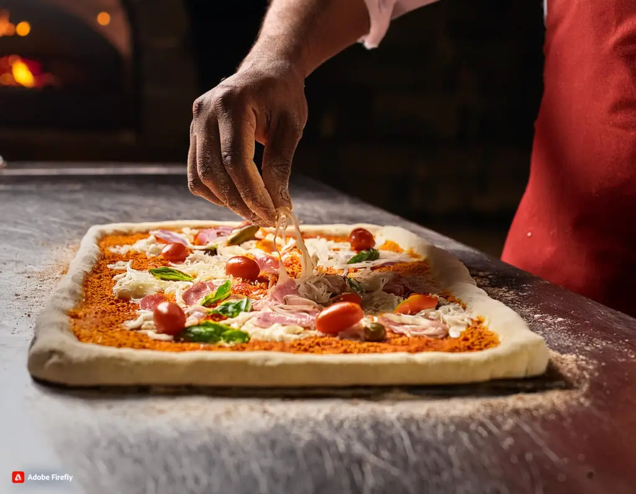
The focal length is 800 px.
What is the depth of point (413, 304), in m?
0.571
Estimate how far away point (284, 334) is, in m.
0.541
